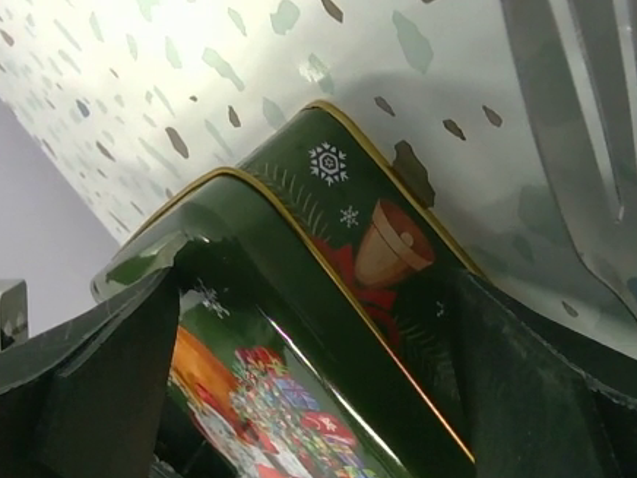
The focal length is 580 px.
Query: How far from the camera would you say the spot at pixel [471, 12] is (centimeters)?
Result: 10.2 cm
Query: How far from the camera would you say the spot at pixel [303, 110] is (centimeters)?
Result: 15.8 cm
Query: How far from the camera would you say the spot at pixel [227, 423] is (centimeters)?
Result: 21.6 cm
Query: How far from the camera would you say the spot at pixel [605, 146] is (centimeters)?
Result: 10.2 cm
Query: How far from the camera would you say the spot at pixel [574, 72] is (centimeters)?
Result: 9.6 cm
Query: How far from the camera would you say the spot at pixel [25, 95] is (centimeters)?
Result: 42.2 cm
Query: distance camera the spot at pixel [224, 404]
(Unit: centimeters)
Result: 20.2 cm
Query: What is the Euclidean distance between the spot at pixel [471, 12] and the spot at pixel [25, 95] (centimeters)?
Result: 40.9 cm
